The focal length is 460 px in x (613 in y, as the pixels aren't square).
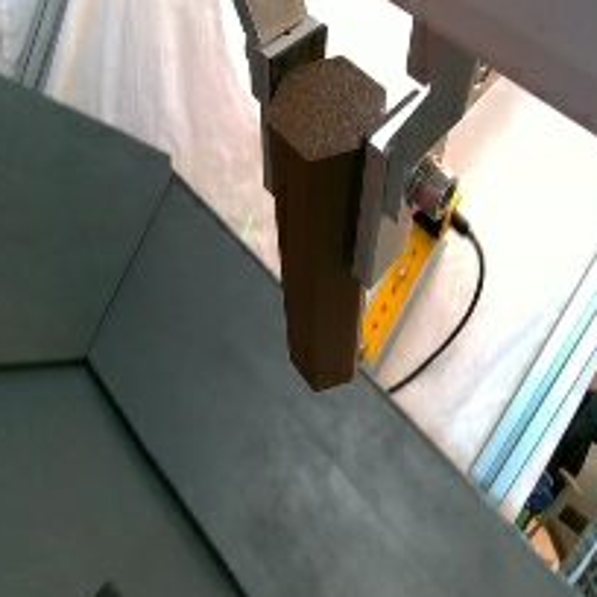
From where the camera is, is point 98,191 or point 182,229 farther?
point 182,229

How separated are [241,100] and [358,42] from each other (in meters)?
0.175

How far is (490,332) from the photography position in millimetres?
521

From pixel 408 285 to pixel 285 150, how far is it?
42.5 centimetres

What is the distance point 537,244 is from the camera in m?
0.507

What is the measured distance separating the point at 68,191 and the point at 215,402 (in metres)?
0.225

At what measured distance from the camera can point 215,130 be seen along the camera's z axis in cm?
67.5

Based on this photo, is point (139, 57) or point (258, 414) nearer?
point (258, 414)

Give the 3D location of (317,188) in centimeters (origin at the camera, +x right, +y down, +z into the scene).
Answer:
(0.5, -2.1, 11.9)

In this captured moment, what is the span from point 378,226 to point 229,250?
0.448 meters

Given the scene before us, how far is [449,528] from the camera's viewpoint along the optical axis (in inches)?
16.37

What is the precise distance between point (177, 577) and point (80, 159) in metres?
0.336

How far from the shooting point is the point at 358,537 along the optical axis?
40.8 cm

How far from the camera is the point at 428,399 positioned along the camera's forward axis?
0.549 metres

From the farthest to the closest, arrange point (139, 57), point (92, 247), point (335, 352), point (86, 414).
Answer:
point (139, 57) → point (92, 247) → point (86, 414) → point (335, 352)

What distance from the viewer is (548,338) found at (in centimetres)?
49.1

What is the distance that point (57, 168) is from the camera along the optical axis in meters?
0.467

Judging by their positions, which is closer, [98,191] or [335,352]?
[335,352]

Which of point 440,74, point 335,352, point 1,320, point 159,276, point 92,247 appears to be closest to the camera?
point 440,74

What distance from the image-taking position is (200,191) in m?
0.676

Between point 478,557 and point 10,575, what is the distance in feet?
1.207

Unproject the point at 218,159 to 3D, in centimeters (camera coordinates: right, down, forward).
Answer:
(-11.7, -15.2, 66.9)

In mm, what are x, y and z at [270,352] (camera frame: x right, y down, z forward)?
(-30, 43, 491)
